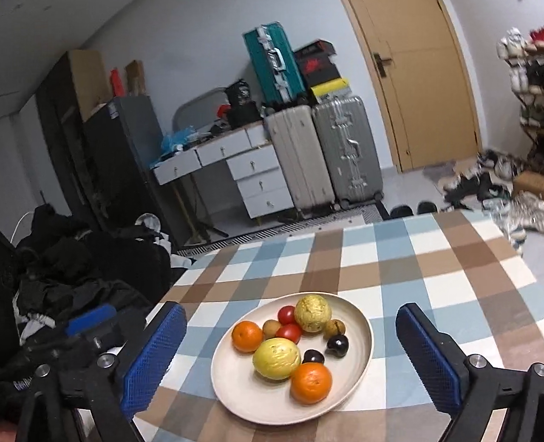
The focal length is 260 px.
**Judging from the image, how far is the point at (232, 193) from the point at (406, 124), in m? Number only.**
1.73

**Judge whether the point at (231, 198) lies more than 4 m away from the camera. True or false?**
false

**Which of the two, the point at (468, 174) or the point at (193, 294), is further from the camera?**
point at (468, 174)

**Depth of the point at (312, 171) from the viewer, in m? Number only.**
1.80

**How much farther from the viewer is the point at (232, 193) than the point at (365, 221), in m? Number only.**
0.86

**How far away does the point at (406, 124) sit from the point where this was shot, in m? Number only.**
1.98

